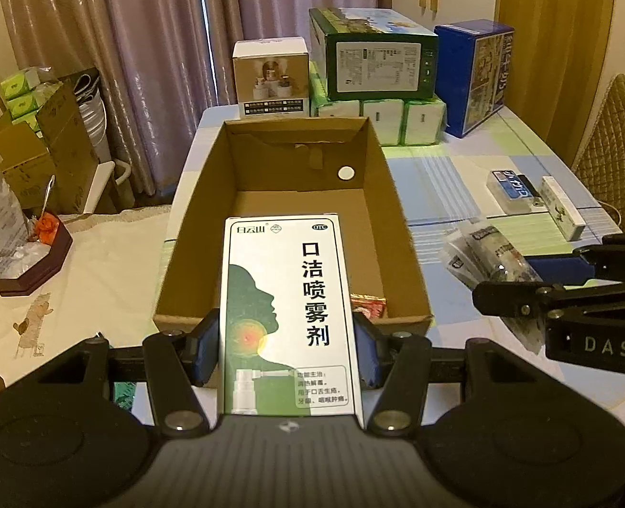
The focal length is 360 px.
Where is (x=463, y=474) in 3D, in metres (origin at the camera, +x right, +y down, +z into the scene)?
(0.025, 0.036, 0.046)

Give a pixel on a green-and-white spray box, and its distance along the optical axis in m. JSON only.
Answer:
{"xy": [286, 311], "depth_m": 0.142}

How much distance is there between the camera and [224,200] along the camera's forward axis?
48.5 cm

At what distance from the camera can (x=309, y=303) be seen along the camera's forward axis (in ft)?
0.47

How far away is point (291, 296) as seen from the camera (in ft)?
0.48

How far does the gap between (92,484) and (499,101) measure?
39.14 inches

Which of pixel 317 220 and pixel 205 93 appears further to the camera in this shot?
pixel 205 93

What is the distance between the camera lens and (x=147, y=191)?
5.704 ft

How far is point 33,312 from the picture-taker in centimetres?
71.2

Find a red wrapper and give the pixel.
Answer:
[368,306]

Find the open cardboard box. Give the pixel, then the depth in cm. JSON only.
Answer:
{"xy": [403, 234], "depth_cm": 33.2}

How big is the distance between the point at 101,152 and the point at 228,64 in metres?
0.71

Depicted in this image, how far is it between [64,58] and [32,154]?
2.776 ft

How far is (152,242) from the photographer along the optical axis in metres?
0.87

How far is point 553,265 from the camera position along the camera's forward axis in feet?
0.58

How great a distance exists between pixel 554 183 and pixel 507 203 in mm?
120

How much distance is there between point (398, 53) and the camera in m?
0.53

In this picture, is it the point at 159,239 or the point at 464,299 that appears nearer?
the point at 464,299

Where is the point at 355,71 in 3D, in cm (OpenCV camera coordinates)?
(7.7, -31.2, 55.4)

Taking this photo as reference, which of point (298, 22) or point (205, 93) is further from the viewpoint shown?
point (205, 93)
